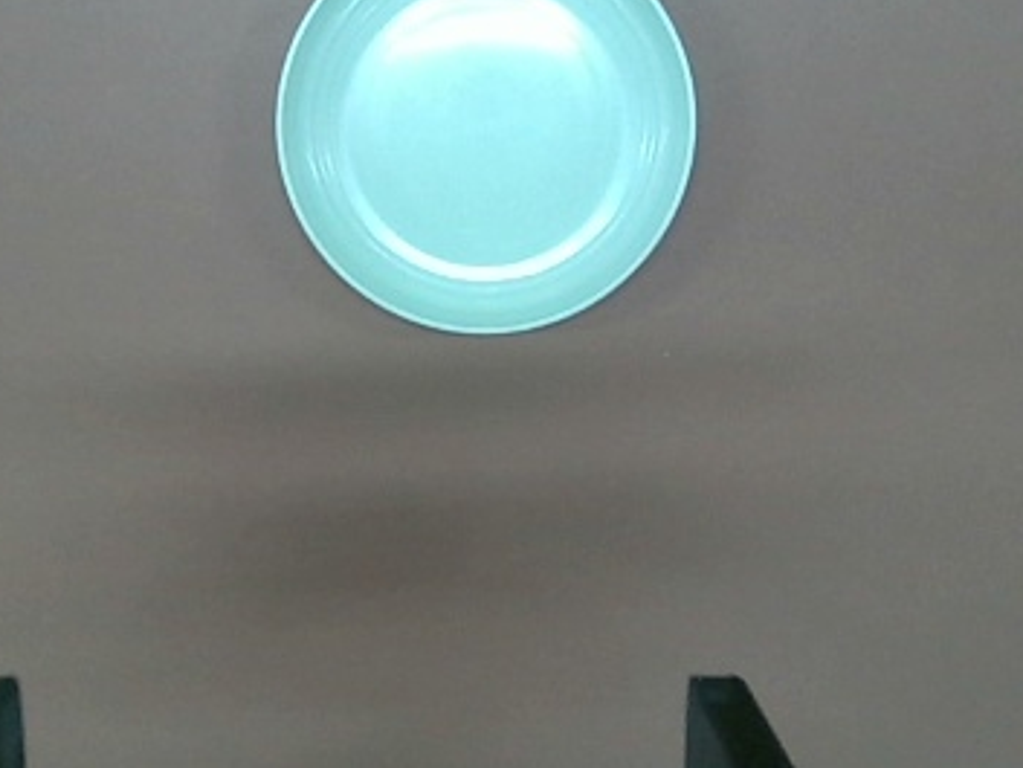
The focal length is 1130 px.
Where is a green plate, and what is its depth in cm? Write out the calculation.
Position in the image: (488, 102)
Edges: (279, 123), (694, 123)
Size in the image = 694 - 279 = 415 px
Physical size ≈ 19.6 cm
Depth = focal length · physical size / size in the image = 1130 · 19.6 / 415 = 53.4 cm
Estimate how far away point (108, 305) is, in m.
0.569
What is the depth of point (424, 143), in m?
0.552
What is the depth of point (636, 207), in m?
0.545
